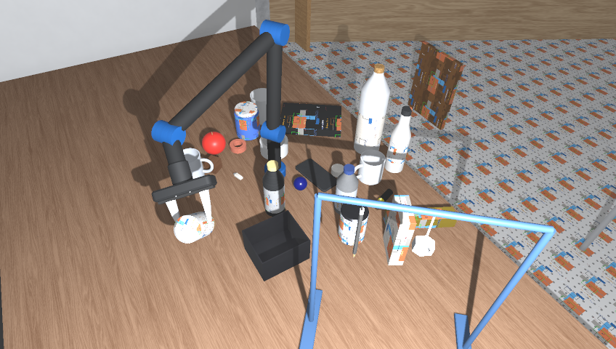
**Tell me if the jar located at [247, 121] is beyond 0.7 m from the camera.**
Yes

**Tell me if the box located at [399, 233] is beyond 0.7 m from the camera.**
Yes

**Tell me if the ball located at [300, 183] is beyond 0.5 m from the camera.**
Yes

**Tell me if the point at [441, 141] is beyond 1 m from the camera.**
Yes

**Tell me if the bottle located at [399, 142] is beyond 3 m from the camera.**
No

